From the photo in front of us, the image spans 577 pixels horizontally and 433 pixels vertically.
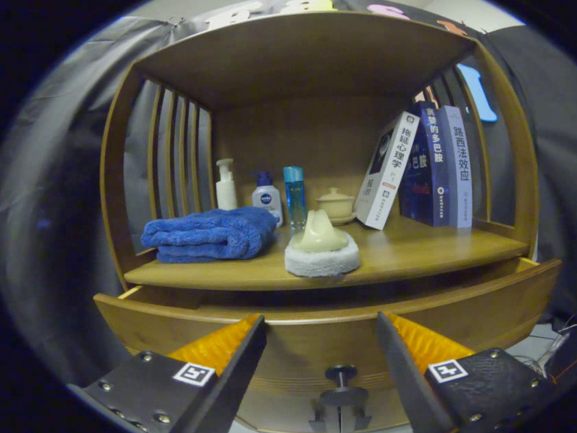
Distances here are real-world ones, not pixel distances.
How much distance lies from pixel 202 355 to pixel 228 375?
0.078ft

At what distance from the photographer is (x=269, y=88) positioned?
1.435ft

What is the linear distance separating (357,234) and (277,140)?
1.120ft

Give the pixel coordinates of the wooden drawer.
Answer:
[324, 323]

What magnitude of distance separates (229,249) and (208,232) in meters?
0.035

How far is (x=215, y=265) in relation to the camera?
0.849 ft

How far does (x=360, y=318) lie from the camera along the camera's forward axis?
0.134 metres

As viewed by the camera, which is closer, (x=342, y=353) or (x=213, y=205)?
(x=342, y=353)

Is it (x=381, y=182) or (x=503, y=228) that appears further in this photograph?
(x=381, y=182)

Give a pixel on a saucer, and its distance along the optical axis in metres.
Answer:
(345,220), 0.426 metres

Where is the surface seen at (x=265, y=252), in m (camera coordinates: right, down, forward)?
(-0.032, 0.054, 0.297)

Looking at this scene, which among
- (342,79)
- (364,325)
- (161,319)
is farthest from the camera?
(342,79)

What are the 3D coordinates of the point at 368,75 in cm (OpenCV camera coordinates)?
(14.9, -35.0, 36.3)

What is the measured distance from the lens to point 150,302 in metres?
0.239

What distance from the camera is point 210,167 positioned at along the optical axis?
1.744 ft

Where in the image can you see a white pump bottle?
[227,184]

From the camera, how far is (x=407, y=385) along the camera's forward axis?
58mm

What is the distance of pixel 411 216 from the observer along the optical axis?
42.1 centimetres

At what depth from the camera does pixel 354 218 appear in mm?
469

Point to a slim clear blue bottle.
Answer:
(293, 194)

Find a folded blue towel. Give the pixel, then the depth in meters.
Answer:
(208,235), 0.260 meters

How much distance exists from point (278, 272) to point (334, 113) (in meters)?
0.474

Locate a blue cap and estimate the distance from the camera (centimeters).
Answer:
[265, 178], 47.5 centimeters
